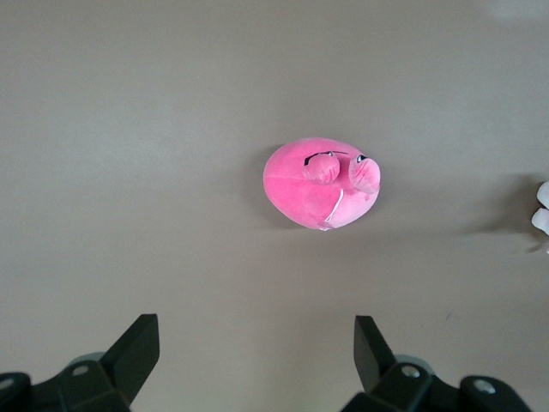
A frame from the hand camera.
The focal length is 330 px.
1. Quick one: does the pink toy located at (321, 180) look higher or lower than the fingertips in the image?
Higher.
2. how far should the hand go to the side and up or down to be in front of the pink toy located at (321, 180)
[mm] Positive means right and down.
(+68, -76)
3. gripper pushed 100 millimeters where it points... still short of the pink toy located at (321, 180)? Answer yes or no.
Yes.
